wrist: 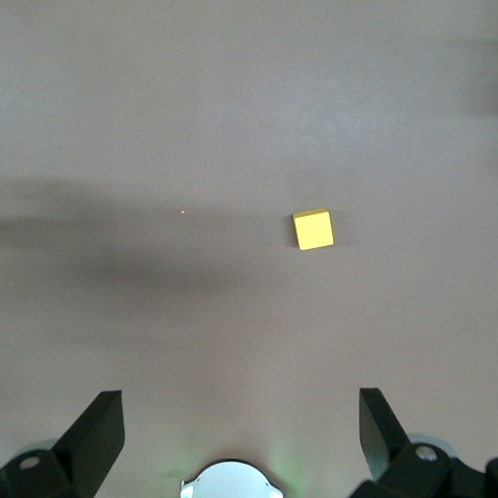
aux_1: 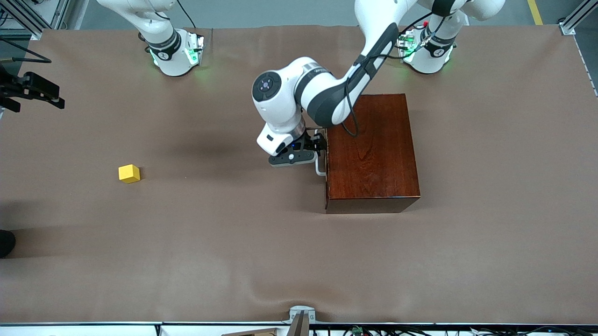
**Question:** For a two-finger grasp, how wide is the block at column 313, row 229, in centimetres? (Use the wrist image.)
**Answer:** It's about 5.2 cm across.

